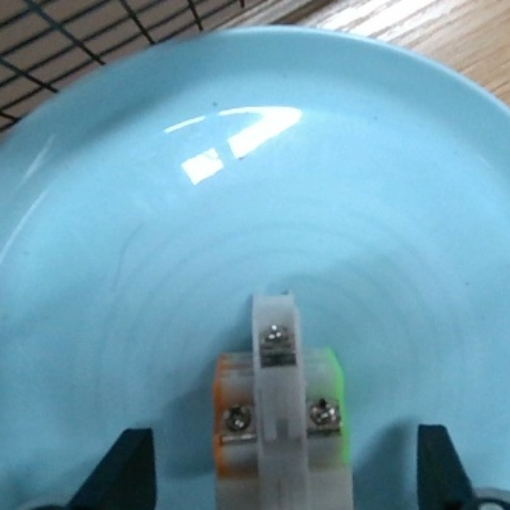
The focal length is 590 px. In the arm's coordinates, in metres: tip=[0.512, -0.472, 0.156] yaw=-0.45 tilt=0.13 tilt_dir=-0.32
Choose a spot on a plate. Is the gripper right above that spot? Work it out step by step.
Plate: at (60, 267)
Where the gripper would land: (286, 451)
Error right in the image ≈ -0.056 m
Error up in the image ≈ 0.055 m
Image right, in the arm's axes = (cos(yaw), sin(yaw)) = (cos(-0.45), sin(-0.45)) = (0.900, -0.435)
Image up, in the arm's axes = (-sin(yaw), cos(yaw)) = (0.435, 0.900)
Move = error right · image right + error up · image up = -0.056 · (0.900, -0.435) + 0.055 · (0.435, 0.900) = (-0.026, 0.074) m
Target = tip + move = (0.512, -0.472) + (-0.026, 0.074) = (0.486, -0.398) m
Distance to move = √((-0.026)² + 0.074²) = 0.078 m
Lined up (within 0.02 m)? 0.078 ≥ 0.02, so no
